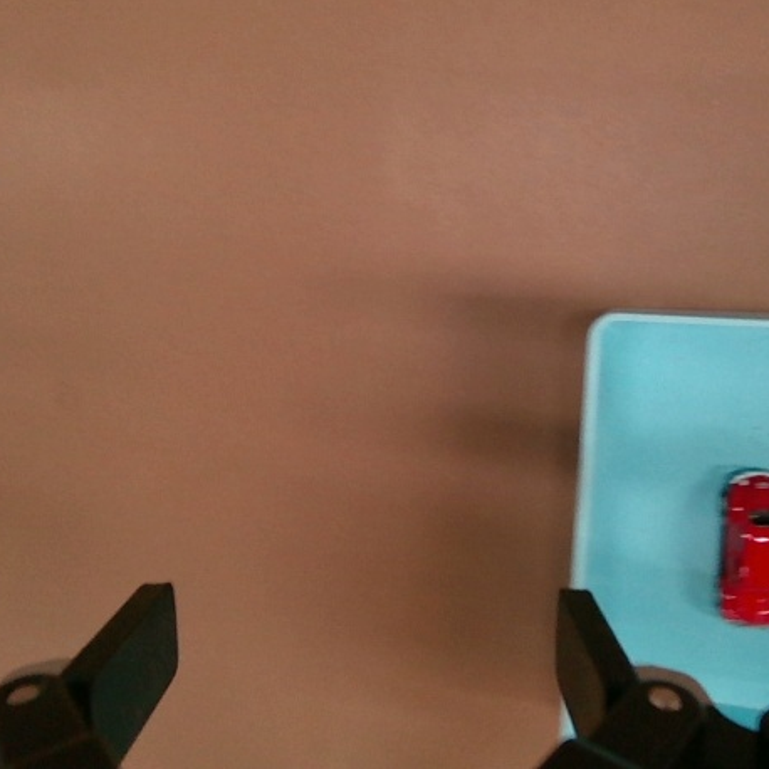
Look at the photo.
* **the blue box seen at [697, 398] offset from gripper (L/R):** Right 20.9 centimeters
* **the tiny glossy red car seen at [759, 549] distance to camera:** 42.4 centimeters
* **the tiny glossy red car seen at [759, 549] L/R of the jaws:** Right
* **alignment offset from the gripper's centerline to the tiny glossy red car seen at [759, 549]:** Right 23.9 centimeters; down 8.9 centimeters
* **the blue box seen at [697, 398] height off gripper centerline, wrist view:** Up 0.6 centimeters
